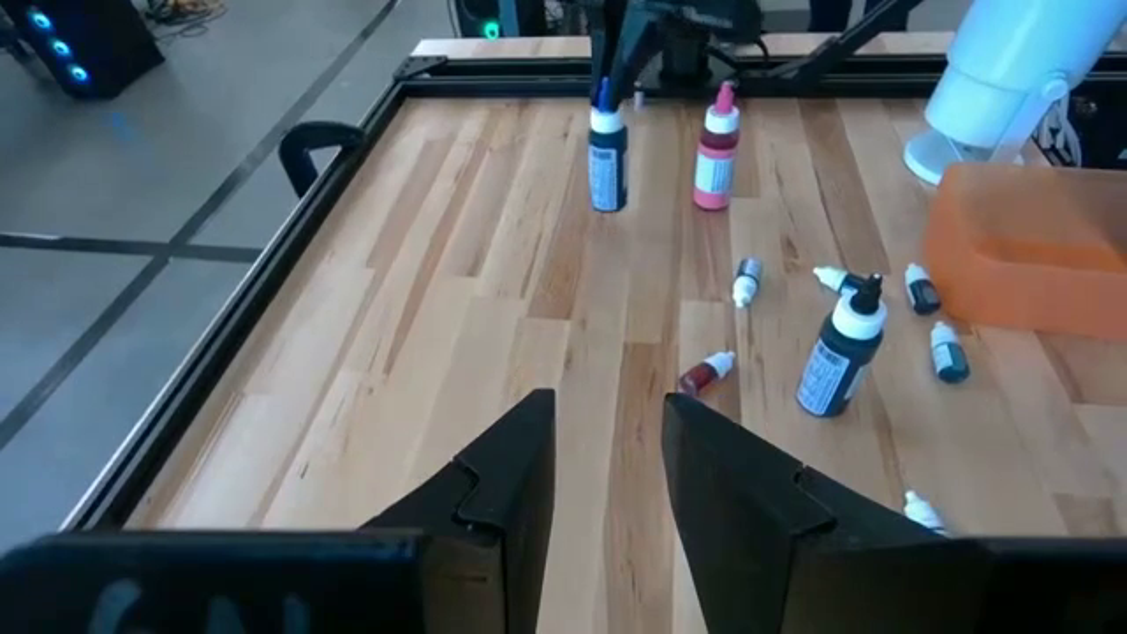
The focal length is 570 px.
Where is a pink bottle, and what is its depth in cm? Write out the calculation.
Position in the image: (722, 120)
Edge pixels: (708, 210), (727, 81)
Apparent size = √((727 - 708)² + (210 - 81)²) = 130 px
Actual size ≈ 11.4 cm
Distance from the camera = focal length · actual size / apparent size = 570 · 11.4 / 130 = 50.0 cm
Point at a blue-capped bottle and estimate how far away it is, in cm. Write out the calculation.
Position in the image: (608, 129)
Edge pixels: (607, 78), (607, 210)
Apparent size = 210 - 78 = 132 px
Actual size ≈ 11.0 cm
Distance from the camera = focal length · actual size / apparent size = 570 · 11.0 / 132 = 47.5 cm
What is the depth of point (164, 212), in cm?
202.8
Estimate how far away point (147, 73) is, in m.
2.90
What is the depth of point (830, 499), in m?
0.07
